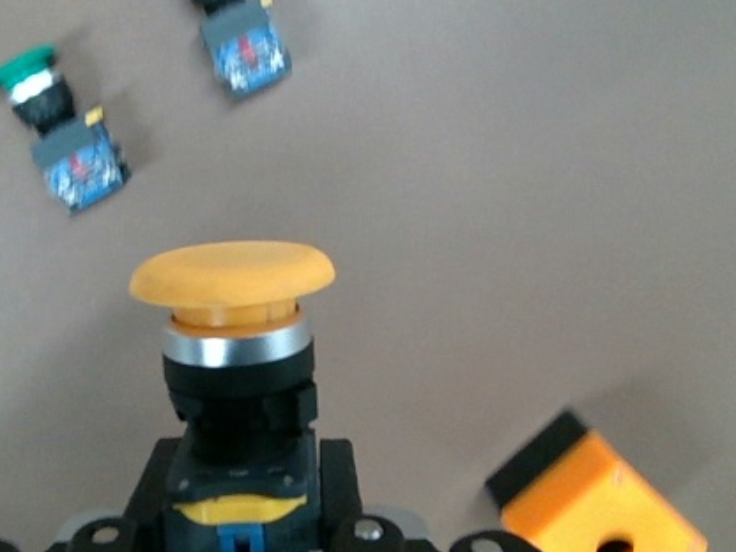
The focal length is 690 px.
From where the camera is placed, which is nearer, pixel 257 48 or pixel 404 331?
pixel 257 48

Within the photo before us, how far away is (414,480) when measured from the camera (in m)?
0.431

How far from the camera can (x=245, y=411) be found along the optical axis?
128mm

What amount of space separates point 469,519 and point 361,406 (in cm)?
10.5

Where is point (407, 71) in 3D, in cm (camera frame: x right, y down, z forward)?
(2.1, -10.8, 35.8)

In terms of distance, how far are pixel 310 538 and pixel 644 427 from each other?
0.368m

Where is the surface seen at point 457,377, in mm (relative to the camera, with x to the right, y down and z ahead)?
(51, 59, 415)

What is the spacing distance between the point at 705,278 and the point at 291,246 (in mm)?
350

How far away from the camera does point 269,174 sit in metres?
0.363

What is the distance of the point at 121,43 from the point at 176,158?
6.5 centimetres

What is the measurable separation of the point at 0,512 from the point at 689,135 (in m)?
0.452

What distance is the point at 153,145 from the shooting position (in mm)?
349

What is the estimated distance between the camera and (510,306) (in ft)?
1.334

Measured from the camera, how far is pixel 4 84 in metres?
0.303

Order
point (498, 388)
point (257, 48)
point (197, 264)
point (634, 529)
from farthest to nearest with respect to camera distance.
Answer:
point (498, 388) > point (634, 529) > point (257, 48) > point (197, 264)

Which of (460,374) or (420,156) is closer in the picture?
(420,156)

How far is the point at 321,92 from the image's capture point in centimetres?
35.5

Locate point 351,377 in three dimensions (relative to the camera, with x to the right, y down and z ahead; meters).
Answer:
(-0.011, 0.059, 0.405)

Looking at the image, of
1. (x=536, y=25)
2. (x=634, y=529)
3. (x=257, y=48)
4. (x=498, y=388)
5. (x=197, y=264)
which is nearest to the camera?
(x=197, y=264)

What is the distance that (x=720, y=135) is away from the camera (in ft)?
1.294

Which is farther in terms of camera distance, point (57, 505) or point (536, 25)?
point (57, 505)

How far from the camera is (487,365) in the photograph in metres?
0.416

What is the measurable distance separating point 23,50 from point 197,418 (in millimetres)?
281
